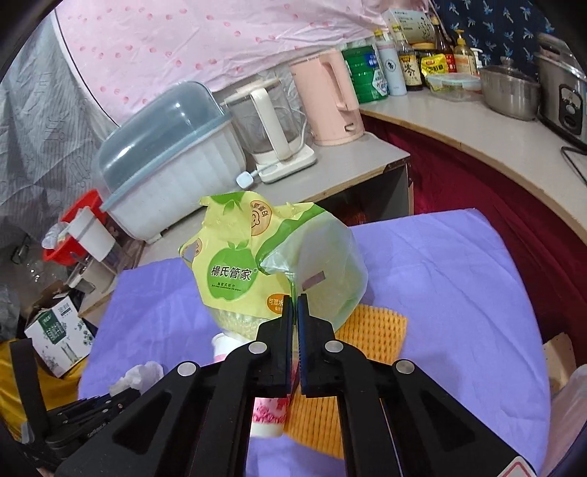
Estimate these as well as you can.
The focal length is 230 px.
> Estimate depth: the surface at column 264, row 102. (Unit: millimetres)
375 millimetres or so.
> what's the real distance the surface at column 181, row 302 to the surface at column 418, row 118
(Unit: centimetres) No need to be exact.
Around 57 centimetres, point to point.
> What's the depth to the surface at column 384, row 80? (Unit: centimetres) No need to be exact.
Roughly 52 centimetres.
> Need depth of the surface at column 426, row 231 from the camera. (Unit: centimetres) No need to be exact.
It's roughly 24 centimetres from the lens.
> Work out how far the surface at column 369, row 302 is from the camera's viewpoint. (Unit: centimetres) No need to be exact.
Approximately 21 centimetres.
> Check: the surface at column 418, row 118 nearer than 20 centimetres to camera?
No.
